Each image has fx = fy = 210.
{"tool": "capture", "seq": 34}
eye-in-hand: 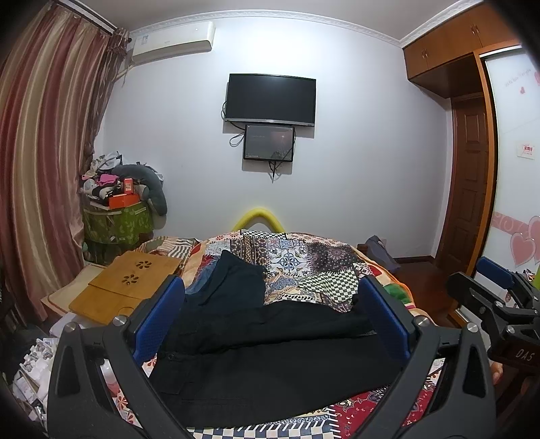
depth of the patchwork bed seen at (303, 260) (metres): 0.92
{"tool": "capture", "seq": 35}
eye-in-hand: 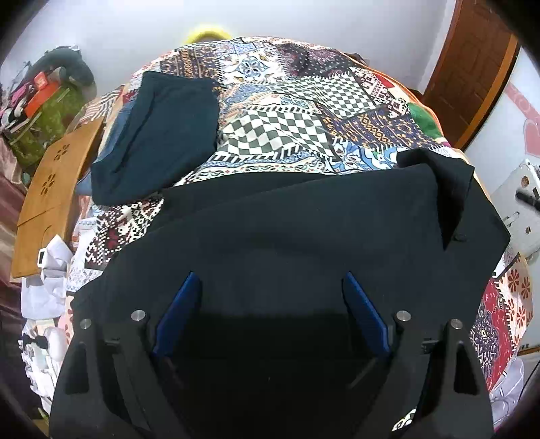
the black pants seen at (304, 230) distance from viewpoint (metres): 0.13
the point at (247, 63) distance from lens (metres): 0.49
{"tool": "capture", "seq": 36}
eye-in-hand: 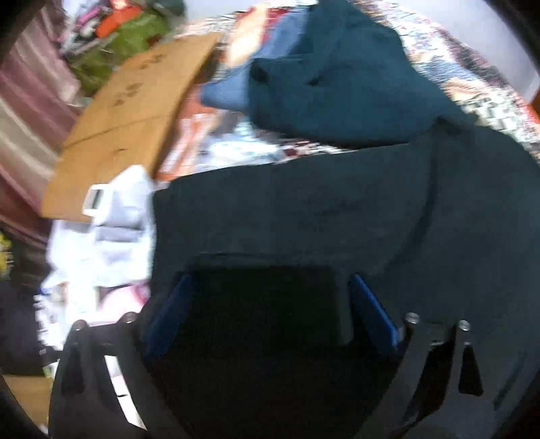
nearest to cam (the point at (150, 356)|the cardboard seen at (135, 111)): point at (150, 356)
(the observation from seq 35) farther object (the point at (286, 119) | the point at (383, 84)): point at (383, 84)
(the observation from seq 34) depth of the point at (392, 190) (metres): 1.76
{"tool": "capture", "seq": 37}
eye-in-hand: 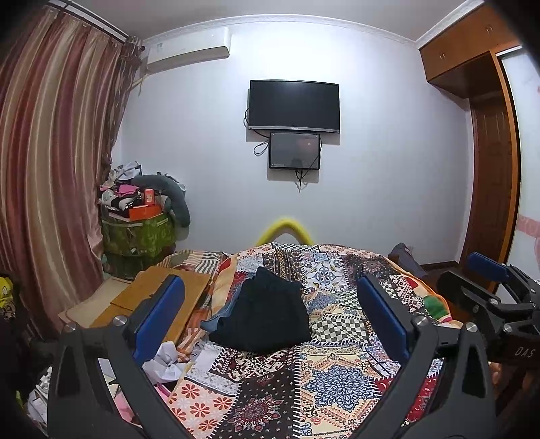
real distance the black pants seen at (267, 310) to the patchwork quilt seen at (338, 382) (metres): 0.35
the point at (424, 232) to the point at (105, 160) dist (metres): 3.18
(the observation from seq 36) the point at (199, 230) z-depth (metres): 0.10
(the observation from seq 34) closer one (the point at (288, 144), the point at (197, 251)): point at (197, 251)
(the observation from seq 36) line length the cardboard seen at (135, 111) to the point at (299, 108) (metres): 0.28
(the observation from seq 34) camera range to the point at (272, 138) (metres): 1.54
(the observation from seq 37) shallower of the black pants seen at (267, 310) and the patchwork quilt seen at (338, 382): patchwork quilt
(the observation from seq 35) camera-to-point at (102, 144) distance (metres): 0.36
